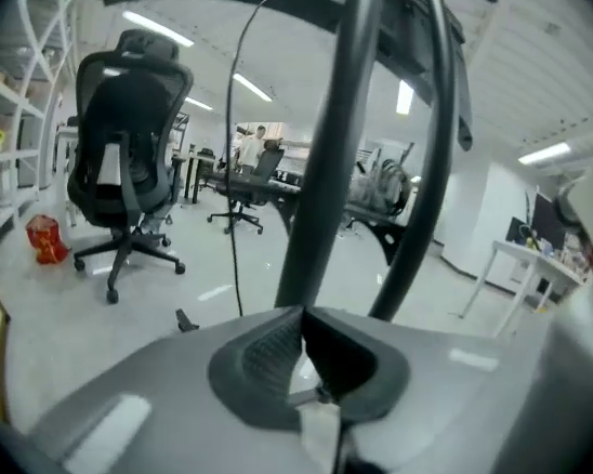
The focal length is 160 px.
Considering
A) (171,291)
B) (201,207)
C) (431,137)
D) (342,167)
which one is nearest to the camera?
(342,167)

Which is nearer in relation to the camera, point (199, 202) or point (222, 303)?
point (222, 303)

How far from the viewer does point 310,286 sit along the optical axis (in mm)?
179

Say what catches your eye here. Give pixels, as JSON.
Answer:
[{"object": "cable", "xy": [233, 165]}]

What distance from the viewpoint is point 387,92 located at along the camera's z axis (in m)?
1.991

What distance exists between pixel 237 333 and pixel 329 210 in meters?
0.128

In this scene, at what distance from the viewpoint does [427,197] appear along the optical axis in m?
0.213

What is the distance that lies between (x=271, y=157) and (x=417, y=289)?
206.6 centimetres

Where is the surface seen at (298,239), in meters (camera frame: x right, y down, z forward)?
(0.002, 0.003, 0.168)

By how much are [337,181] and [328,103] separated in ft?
0.260

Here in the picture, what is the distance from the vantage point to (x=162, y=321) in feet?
1.728

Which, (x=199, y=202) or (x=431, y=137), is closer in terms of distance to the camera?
(x=431, y=137)

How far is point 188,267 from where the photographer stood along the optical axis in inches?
35.80

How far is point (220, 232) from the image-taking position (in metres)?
1.540

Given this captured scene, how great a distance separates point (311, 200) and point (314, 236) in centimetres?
3.6

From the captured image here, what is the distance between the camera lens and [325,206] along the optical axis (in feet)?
0.506

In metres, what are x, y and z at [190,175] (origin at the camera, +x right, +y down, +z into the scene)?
(-1.736, -0.982, 2.303)

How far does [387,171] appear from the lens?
29.4 cm
